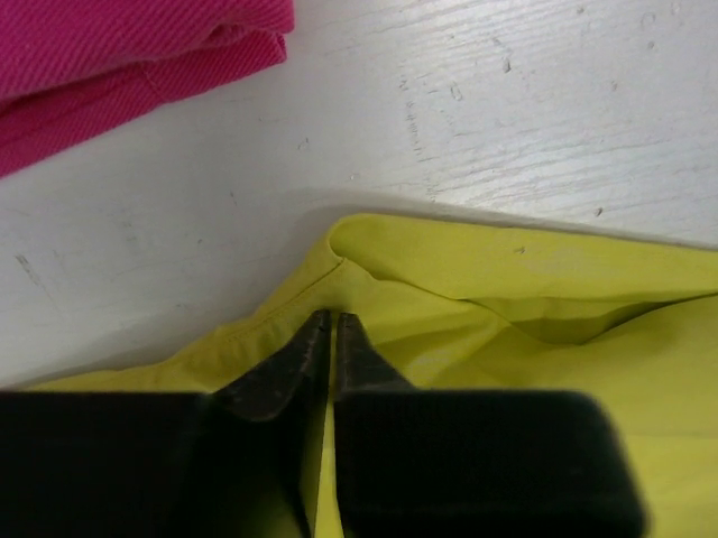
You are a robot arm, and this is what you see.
The z-distance from the camera to the fabric at pixel <370, 263> is 0.157m.
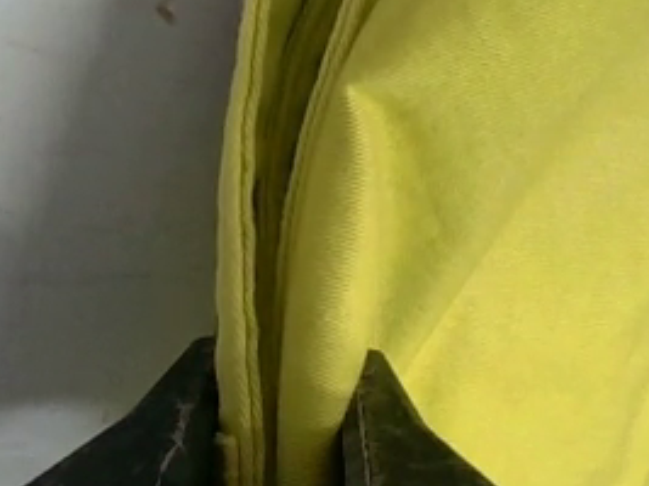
The z-distance from the camera to the trousers at pixel <613, 108> is 0.205m.
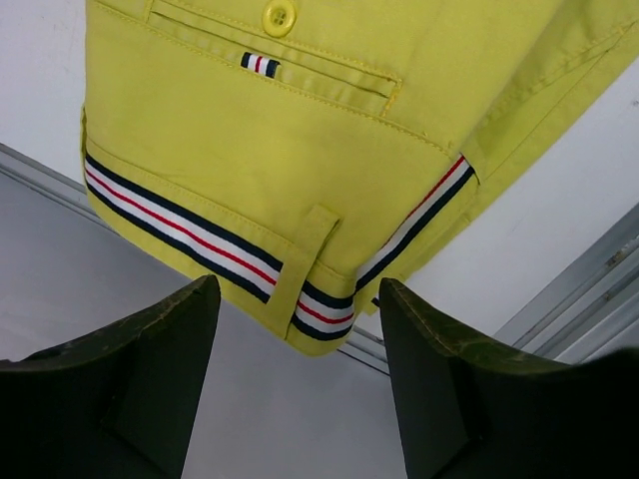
The z-distance from the camera to the waistband at pixel <305, 289> is 0.144m.
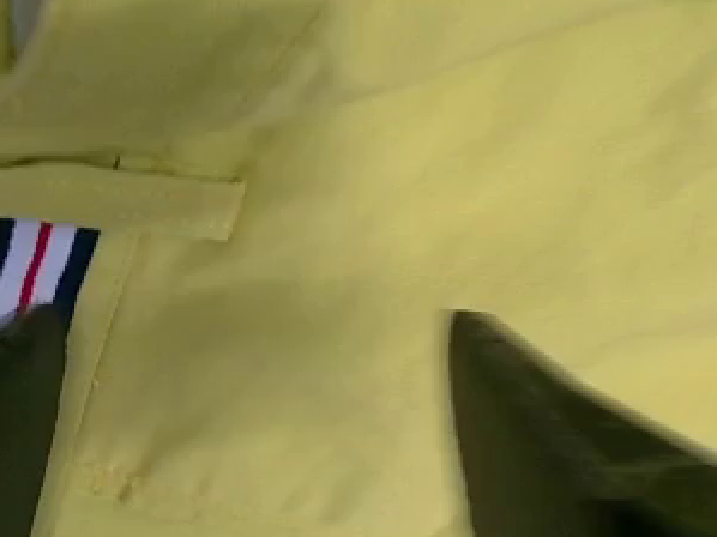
The z-distance from the camera to the small striped tag at pixel <29, 272> is 0.174m.
